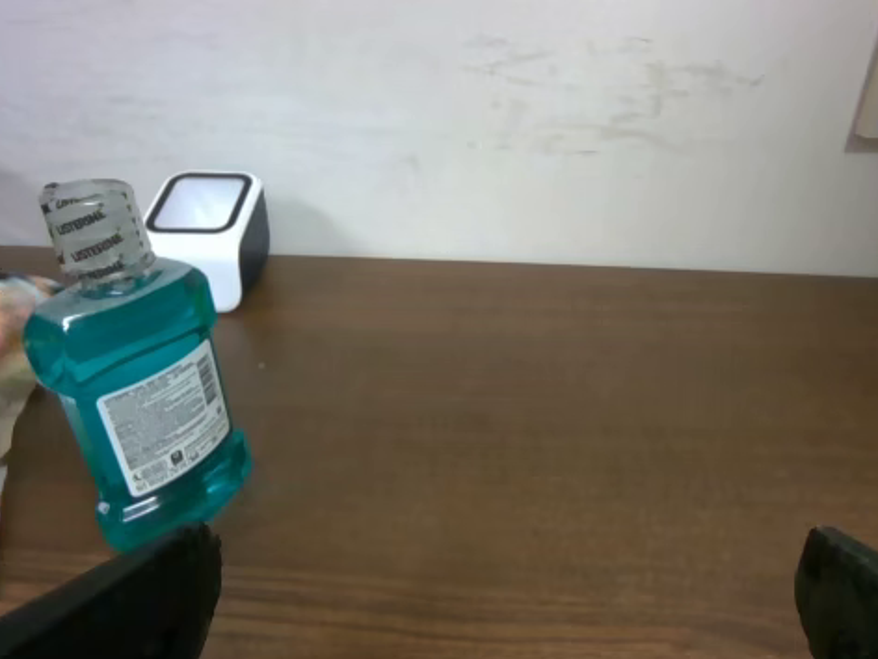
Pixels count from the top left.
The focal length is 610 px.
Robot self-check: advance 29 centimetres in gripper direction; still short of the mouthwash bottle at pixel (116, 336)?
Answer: no
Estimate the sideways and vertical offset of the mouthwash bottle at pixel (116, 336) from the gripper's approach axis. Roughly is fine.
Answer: left: 16 centimetres / down: 3 centimetres
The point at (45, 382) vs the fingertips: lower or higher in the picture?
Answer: higher
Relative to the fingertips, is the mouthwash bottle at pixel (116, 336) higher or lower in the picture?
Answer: higher
